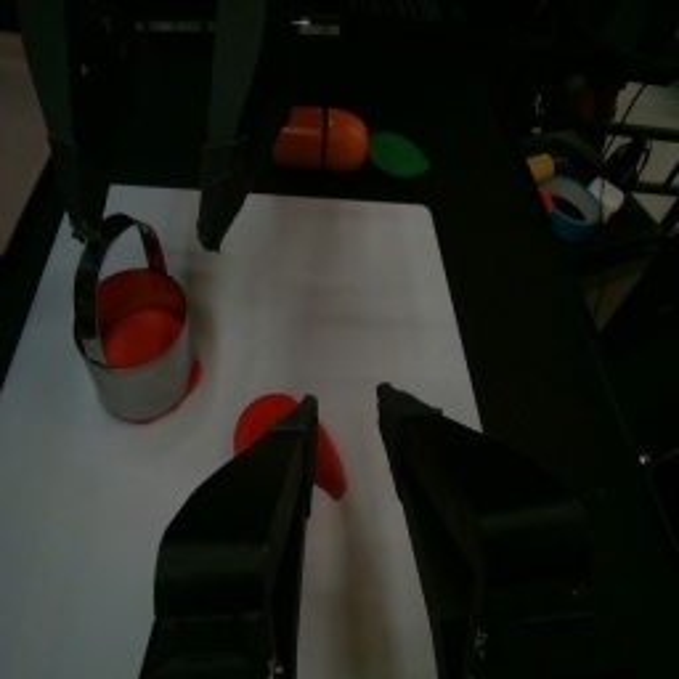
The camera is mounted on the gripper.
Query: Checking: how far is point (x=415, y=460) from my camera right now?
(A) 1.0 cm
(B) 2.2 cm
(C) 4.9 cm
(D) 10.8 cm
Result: (D) 10.8 cm
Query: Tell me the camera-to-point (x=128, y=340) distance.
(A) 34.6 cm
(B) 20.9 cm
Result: (B) 20.9 cm
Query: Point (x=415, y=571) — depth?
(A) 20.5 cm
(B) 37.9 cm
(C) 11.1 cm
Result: (A) 20.5 cm
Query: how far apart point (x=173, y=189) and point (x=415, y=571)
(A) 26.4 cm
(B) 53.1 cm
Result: (A) 26.4 cm
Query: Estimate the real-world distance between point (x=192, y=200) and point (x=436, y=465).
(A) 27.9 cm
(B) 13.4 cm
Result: (A) 27.9 cm
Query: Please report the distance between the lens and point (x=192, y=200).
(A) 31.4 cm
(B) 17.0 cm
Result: (A) 31.4 cm
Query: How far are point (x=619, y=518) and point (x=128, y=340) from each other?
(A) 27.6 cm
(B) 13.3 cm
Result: (A) 27.6 cm
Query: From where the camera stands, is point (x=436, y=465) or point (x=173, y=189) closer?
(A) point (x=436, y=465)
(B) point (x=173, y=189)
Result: (A) point (x=436, y=465)
